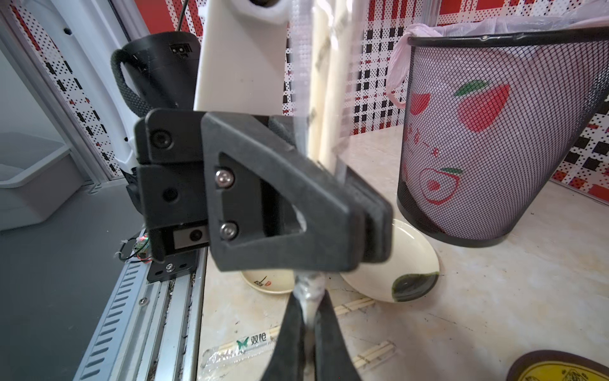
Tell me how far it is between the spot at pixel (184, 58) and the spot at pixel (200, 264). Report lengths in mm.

About 300 millimetres

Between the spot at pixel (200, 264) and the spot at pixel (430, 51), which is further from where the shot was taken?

The spot at pixel (200, 264)

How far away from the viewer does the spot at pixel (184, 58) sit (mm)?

About 155 millimetres

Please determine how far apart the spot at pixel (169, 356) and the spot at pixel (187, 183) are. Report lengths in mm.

About 256 millimetres

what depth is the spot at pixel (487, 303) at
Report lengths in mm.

About 274 millimetres

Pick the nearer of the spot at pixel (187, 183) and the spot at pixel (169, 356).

The spot at pixel (187, 183)

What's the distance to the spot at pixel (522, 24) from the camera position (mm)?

About 327 millimetres

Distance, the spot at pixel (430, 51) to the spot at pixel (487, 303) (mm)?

About 305 millimetres

